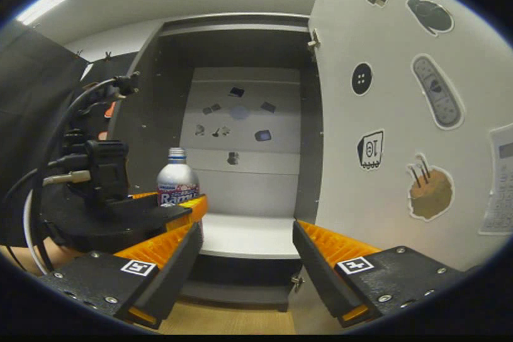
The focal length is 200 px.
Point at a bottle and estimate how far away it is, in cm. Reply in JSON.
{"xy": [177, 181], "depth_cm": 25.8}
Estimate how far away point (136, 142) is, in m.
0.38
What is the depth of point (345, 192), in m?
0.20
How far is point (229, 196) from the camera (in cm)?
59.7
